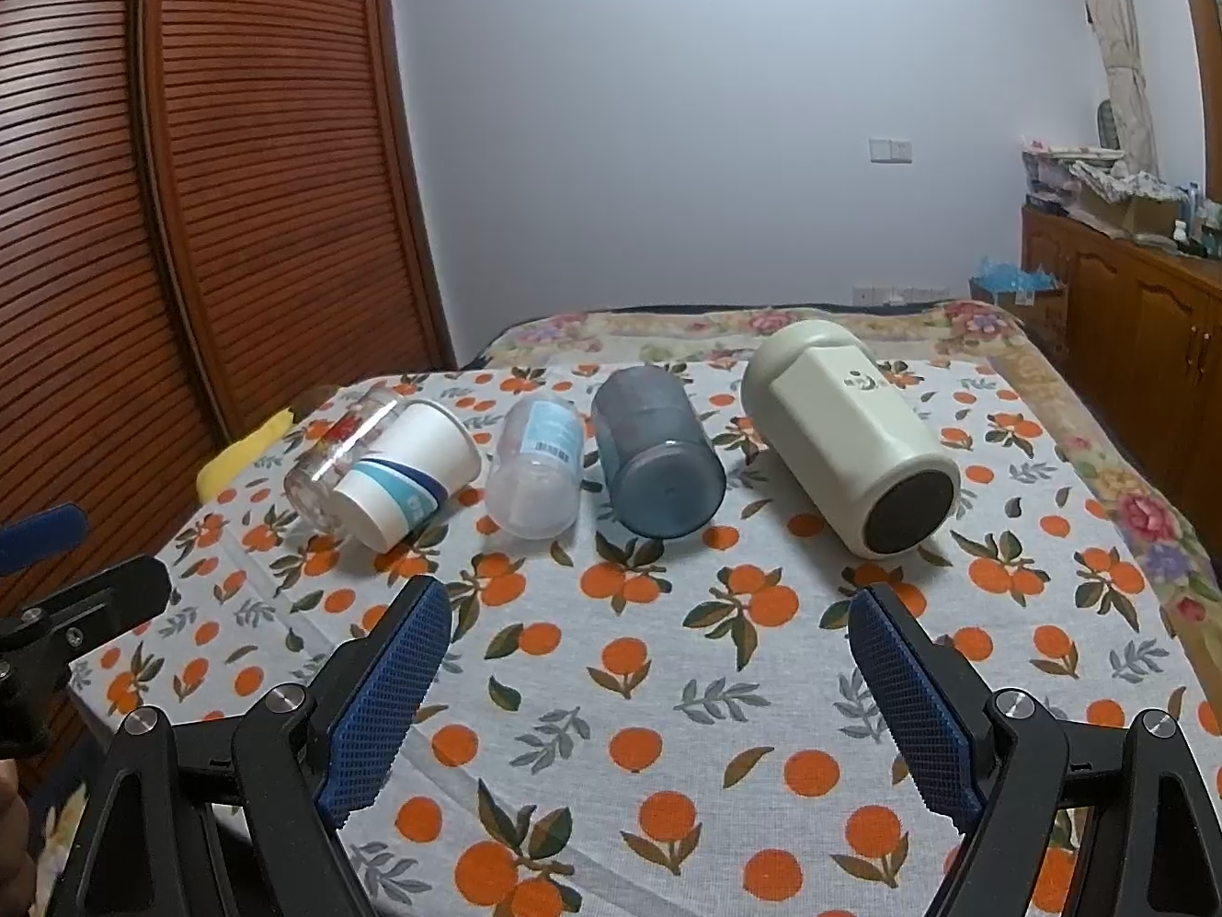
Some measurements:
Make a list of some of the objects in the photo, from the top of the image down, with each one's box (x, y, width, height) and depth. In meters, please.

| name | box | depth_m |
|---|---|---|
| wooden cabinet | [1066, 233, 62, 182] | 1.376 |
| blue plastic bag | [974, 258, 84, 38] | 1.708 |
| cream thermos bottle | [742, 320, 218, 238] | 0.243 |
| clear plastic cup | [592, 365, 134, 174] | 0.293 |
| clear plastic cup | [283, 384, 125, 149] | 0.319 |
| clear plastic cup | [485, 395, 100, 145] | 0.307 |
| white paper cup | [331, 399, 152, 154] | 0.327 |
| yellow object | [196, 409, 98, 95] | 0.573 |

